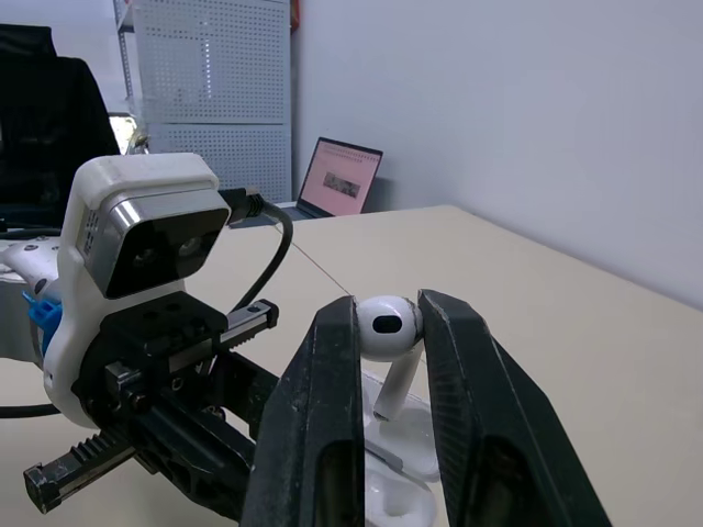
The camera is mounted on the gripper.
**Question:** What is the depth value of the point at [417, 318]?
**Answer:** 95 millimeters

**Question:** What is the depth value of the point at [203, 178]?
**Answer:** 153 millimeters

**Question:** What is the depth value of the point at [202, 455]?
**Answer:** 124 millimeters

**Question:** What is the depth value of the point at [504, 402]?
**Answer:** 64 millimeters

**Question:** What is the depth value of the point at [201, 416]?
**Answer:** 138 millimeters

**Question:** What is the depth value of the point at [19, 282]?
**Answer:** 191 millimeters

